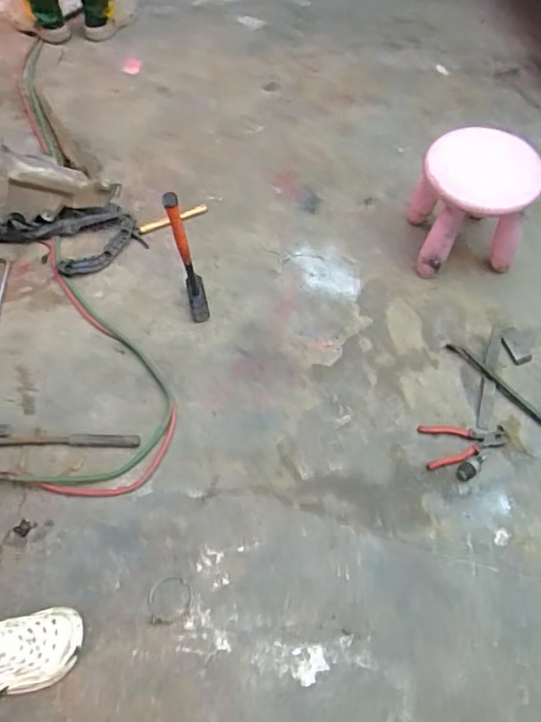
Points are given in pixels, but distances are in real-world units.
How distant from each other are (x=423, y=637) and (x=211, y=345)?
793 millimetres

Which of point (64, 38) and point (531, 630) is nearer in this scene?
point (531, 630)

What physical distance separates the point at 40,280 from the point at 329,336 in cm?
79.8

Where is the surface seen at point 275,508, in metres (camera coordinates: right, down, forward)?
(0.010, 0.323, 1.160)

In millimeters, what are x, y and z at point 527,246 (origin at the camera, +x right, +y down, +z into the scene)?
(732, -327, 1496)

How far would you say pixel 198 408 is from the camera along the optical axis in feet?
4.16

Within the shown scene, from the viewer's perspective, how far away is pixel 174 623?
1.06m

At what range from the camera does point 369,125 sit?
1765mm

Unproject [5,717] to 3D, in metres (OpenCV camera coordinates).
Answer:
(-0.483, 0.649, 0.973)

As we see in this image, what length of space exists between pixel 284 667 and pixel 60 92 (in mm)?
1848

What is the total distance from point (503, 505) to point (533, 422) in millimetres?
224

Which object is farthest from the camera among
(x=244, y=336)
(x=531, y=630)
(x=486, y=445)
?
(x=244, y=336)

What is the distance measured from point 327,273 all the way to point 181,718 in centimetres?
107.5

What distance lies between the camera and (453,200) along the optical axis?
128.1 cm

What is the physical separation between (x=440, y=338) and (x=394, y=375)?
170mm

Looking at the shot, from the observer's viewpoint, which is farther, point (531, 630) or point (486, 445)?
point (486, 445)

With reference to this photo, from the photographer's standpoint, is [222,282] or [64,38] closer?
[222,282]

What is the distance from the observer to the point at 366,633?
1028mm

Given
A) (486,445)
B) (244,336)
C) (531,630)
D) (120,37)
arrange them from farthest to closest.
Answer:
1. (120,37)
2. (244,336)
3. (486,445)
4. (531,630)

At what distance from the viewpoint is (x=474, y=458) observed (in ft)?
3.89

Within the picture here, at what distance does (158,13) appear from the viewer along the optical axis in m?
1.96

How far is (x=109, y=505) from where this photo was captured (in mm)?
1162

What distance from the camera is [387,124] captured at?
178.0 cm
